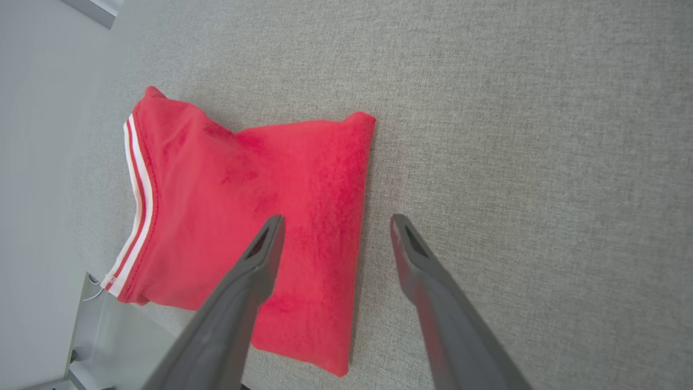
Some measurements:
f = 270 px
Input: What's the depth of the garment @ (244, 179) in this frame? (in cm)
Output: About 17.2 cm.
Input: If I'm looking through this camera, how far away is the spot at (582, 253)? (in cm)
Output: 11.1 cm or so.
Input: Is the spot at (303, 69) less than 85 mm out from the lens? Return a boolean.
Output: False
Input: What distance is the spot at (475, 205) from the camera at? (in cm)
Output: Somewhere near 13.1 cm.
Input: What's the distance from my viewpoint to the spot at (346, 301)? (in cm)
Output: The depth is 14.9 cm.
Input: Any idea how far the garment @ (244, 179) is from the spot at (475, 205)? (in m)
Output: Looks like 0.137 m.
